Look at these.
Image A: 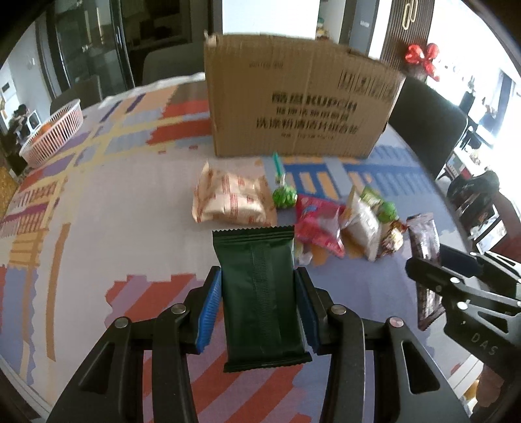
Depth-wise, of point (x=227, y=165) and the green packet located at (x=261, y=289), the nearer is the green packet located at (x=261, y=289).
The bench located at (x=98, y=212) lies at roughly 20 cm from the camera.
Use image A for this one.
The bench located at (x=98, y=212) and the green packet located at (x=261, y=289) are 24 cm apart.
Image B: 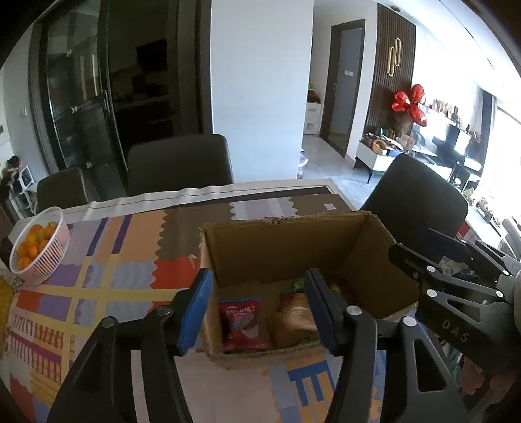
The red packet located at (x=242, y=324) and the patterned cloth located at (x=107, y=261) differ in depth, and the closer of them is the red packet.
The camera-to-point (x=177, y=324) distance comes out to 7 cm.
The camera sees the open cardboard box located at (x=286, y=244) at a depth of 26 cm.
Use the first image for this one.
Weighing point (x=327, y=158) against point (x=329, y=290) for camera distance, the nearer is point (x=329, y=290).
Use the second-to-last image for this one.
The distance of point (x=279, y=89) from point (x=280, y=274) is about 18 cm.
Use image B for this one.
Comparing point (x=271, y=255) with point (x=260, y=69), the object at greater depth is point (x=260, y=69).
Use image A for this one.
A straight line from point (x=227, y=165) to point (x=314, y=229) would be 14 cm long.
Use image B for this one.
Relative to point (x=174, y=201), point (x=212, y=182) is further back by 14 cm.
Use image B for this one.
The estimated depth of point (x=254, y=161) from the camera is 133 cm.
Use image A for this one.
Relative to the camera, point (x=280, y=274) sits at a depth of 11 cm.
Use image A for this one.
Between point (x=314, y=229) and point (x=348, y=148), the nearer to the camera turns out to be point (x=314, y=229).
